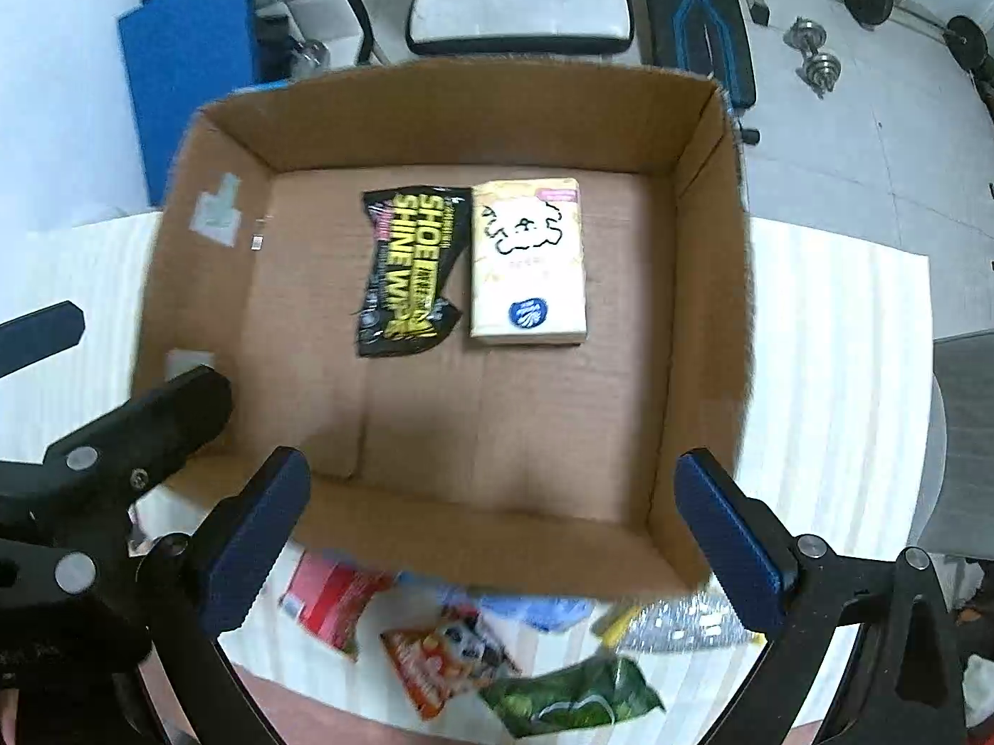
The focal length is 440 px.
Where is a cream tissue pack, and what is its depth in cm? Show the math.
Position in the image: (527, 222)
Edge pixels: (473, 260), (583, 260)
Apparent size = 583 - 473 = 110 px
Physical size ≈ 6.1 cm
Distance from the camera = focal length * physical size / apparent size = 440 * 6.1 / 110 = 24.4 cm
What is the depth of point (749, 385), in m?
0.16
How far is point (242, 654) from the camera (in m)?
0.29
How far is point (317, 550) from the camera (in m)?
0.17
